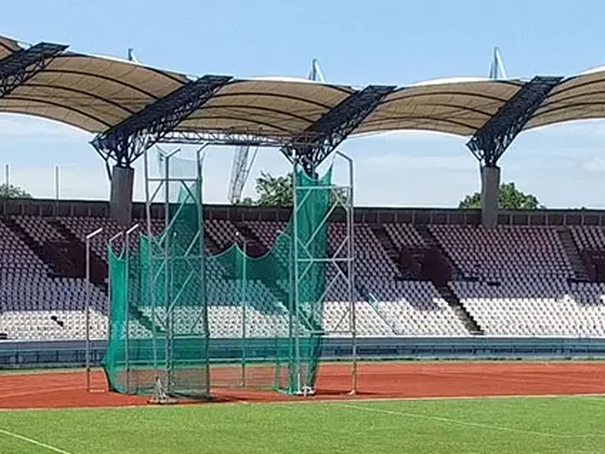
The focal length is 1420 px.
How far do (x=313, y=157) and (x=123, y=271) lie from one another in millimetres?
27851

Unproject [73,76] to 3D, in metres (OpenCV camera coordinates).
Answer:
(-8.84, -5.75, 54.24)

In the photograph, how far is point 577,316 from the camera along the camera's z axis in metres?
63.8

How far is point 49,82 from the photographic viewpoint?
54.9 meters

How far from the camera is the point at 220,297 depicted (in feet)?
139

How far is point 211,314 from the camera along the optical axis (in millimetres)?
43571

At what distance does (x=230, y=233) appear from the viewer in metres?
66.1

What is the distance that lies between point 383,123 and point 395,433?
38.1 meters

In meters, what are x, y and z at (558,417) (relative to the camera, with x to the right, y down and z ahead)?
(5.36, 4.03, 30.26)

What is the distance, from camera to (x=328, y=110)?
61.5 meters

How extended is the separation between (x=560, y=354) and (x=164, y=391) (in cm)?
2682

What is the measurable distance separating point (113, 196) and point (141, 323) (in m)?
21.9

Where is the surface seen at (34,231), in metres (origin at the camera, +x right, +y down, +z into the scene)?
(-11.95, 0.24, 62.64)

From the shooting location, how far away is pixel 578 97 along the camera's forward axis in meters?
62.7

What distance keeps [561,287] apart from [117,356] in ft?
104

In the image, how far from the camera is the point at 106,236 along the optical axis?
207 feet

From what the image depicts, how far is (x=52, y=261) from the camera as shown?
60633mm
